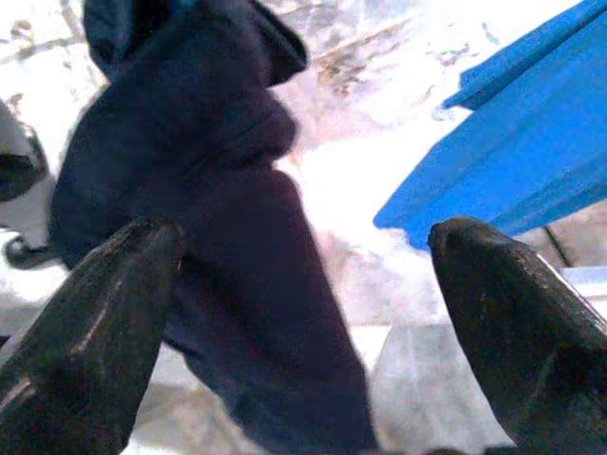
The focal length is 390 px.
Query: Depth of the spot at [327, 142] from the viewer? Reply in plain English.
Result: The distance from the camera to the spot at [327, 142] comes out to 980 mm.
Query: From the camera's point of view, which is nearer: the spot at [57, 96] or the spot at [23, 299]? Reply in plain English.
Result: Of the spot at [57, 96] and the spot at [23, 299], the lower depth value goes to the spot at [23, 299].
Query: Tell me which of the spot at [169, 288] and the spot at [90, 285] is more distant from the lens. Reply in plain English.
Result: Between the spot at [169, 288] and the spot at [90, 285], the more distant from the lens is the spot at [169, 288].
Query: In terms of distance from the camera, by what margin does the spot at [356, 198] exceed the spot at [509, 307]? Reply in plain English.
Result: With the spot at [509, 307] set to zero depth, the spot at [356, 198] sits at 880 mm.
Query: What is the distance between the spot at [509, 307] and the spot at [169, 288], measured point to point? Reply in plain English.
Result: The direct distance between the spot at [509, 307] and the spot at [169, 288] works out to 72 mm.
